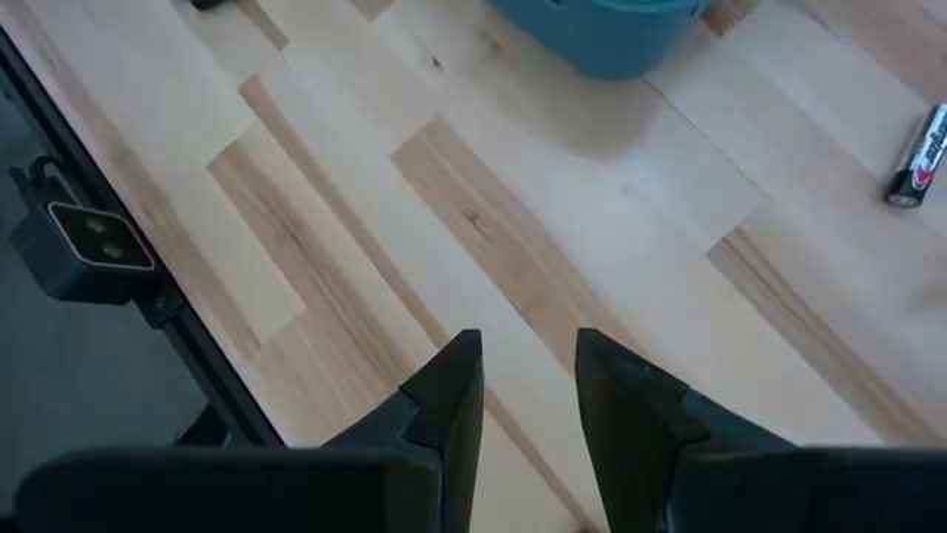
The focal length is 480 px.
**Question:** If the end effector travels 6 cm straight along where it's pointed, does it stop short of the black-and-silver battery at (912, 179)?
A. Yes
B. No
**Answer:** A

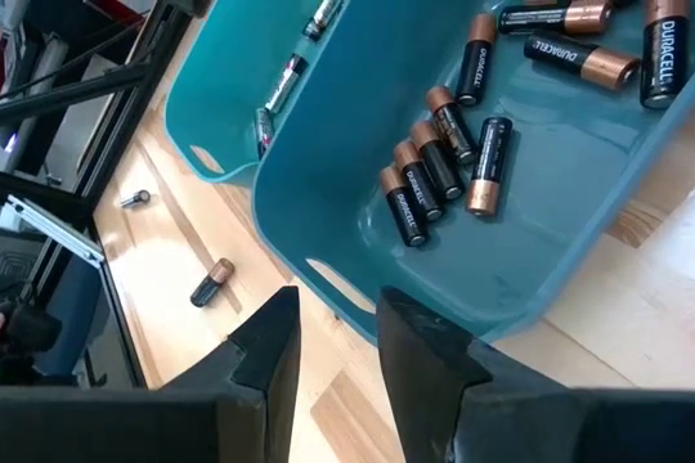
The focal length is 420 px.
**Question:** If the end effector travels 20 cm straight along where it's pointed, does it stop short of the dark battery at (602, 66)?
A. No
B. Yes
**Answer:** A

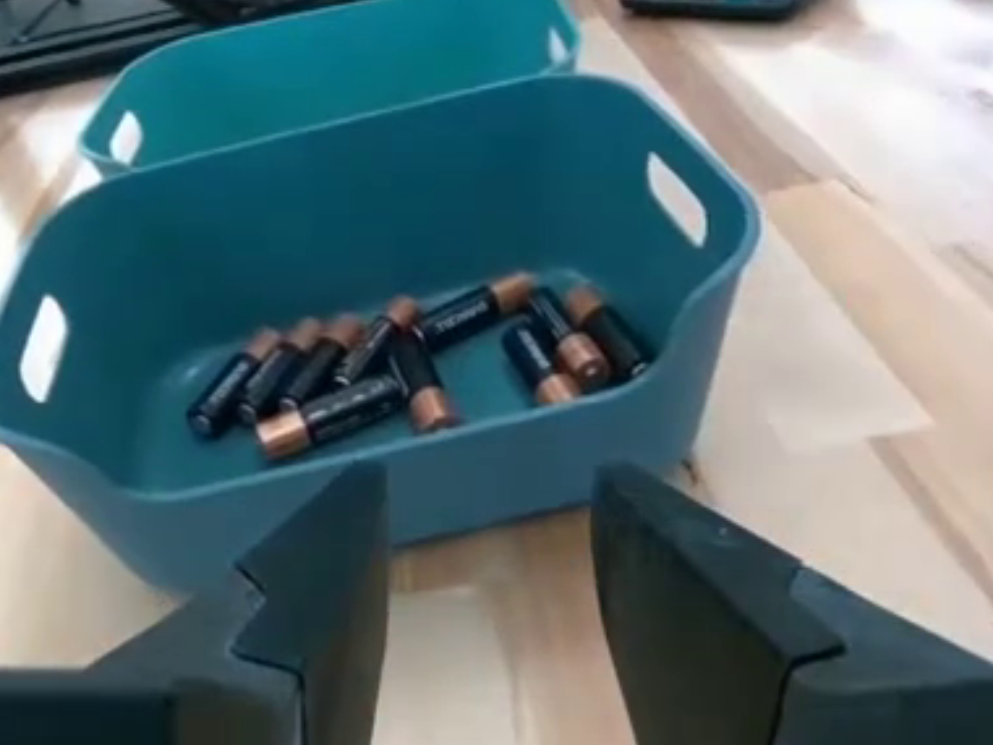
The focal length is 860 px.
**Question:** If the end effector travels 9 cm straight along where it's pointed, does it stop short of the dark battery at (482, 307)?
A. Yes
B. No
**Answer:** A

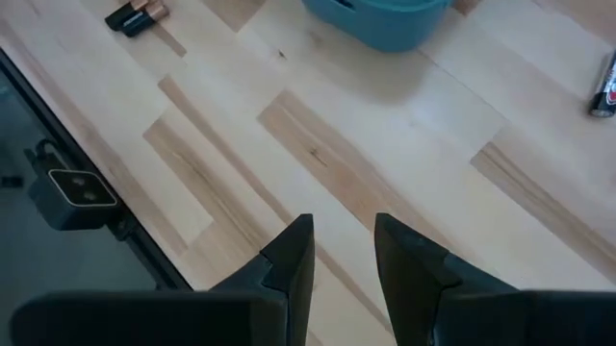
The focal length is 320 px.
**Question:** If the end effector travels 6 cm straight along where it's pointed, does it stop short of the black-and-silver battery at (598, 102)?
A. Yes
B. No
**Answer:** A

